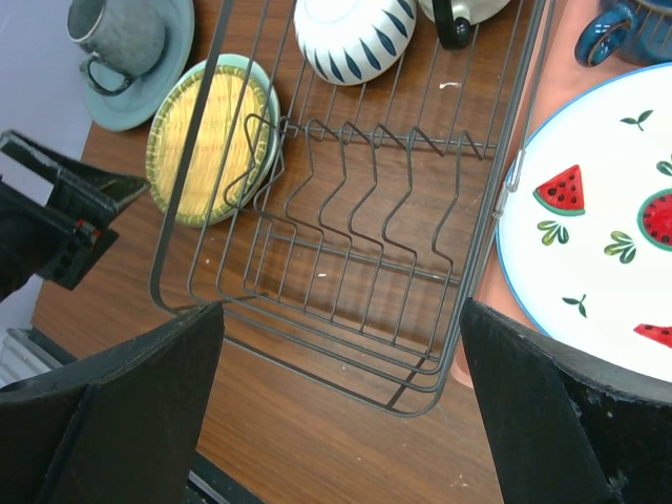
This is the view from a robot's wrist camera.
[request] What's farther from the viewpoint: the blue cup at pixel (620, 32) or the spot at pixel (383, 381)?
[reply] The spot at pixel (383, 381)
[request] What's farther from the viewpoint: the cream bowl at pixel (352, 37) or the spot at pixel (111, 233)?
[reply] The spot at pixel (111, 233)
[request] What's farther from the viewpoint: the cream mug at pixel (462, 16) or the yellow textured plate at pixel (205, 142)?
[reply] The yellow textured plate
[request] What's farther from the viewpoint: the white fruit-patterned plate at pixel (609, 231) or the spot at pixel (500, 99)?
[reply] The spot at pixel (500, 99)
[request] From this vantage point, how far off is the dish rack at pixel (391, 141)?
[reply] Approx. 38.2 cm
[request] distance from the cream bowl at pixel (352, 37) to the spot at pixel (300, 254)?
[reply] Approx. 19.9 cm
